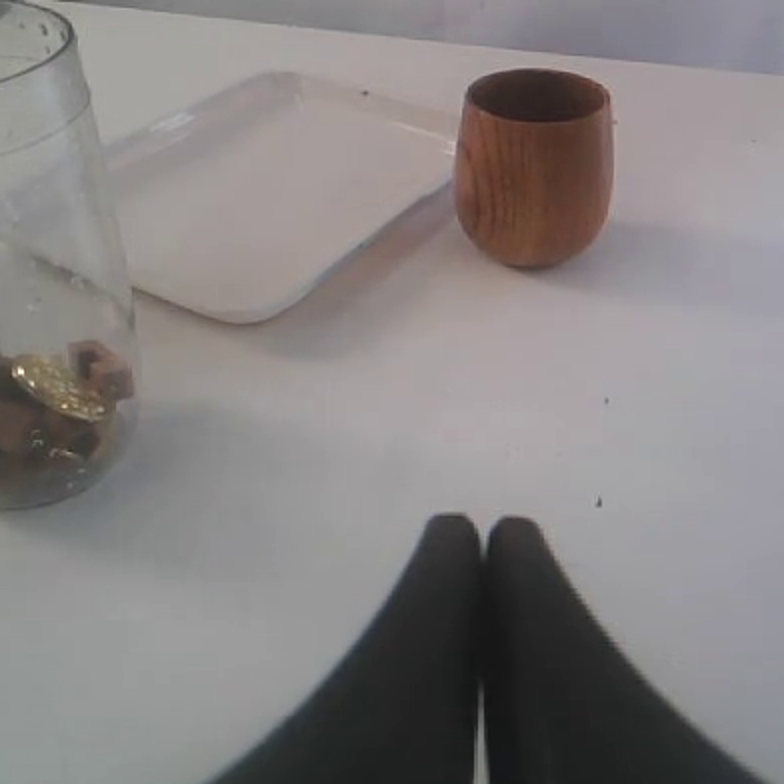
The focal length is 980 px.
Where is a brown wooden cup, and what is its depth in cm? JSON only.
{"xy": [533, 165], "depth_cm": 43.4}
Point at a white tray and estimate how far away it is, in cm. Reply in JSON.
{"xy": [265, 197], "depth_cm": 52.3}
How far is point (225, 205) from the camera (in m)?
0.52
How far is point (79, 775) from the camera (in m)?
0.26
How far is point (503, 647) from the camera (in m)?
0.09
